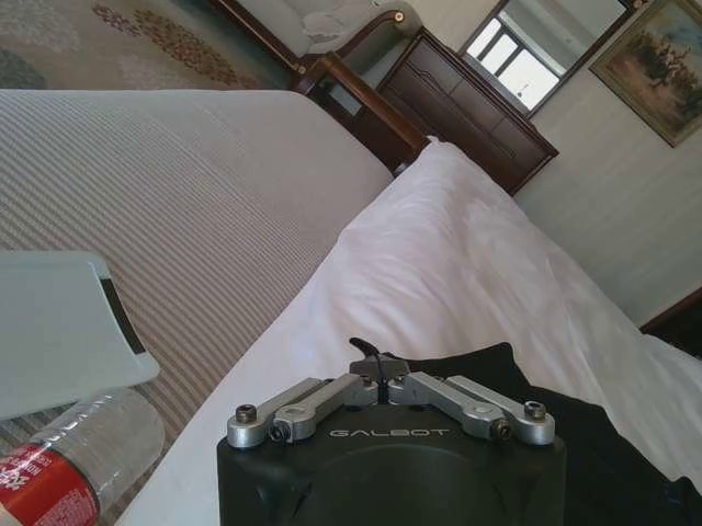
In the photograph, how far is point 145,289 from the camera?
429 mm

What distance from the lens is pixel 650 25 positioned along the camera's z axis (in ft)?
8.921

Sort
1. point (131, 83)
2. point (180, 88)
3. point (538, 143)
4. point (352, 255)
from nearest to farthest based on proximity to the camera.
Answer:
point (352, 255), point (131, 83), point (180, 88), point (538, 143)

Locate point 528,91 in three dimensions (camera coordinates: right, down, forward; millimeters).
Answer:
(1212, -1237, 2995)

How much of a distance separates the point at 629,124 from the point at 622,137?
9.0cm

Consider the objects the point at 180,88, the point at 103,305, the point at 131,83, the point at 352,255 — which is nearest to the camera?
the point at 103,305

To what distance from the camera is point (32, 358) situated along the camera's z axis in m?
0.309

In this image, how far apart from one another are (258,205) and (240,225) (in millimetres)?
81

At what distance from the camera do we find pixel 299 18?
2821mm

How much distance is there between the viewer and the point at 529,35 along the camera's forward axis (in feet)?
9.424

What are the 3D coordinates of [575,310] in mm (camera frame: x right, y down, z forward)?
(413, 78, 805)

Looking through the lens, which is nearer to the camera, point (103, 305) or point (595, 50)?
point (103, 305)

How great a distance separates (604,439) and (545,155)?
8.615ft

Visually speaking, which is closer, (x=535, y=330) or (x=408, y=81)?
(x=535, y=330)

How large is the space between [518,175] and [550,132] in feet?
1.893

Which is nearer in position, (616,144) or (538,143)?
(538,143)

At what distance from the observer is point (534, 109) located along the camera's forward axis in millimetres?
3018

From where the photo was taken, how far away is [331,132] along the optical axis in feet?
4.189

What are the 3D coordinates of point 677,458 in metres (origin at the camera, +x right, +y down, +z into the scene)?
(0.447, 0.262, 0.595)

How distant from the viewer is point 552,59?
2889 millimetres

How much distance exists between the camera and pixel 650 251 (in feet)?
10.435

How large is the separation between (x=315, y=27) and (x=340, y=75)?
5.118 ft

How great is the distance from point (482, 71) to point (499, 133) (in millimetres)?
595
